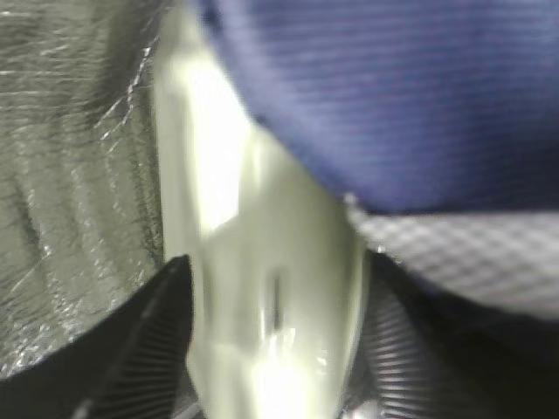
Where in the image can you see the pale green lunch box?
(262, 289)

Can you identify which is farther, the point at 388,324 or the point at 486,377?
the point at 388,324

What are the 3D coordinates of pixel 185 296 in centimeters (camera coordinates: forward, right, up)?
(10.7, -2.4, -2.6)

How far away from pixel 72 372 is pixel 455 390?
5.8 centimetres

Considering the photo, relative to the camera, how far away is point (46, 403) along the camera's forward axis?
0.191ft

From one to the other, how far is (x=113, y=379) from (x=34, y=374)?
0.042 feet

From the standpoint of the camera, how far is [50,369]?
68 millimetres

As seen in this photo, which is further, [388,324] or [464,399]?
[388,324]

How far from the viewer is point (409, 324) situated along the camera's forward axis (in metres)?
0.085

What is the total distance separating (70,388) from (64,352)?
0.013 m

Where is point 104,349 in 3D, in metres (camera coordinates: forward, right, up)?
(0.074, -0.030, -0.027)

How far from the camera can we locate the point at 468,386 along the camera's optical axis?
0.063 meters

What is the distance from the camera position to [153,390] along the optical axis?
0.278 ft

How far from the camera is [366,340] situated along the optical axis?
116 millimetres

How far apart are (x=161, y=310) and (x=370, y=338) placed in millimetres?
54

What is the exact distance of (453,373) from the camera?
6.7 cm

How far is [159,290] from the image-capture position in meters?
0.095
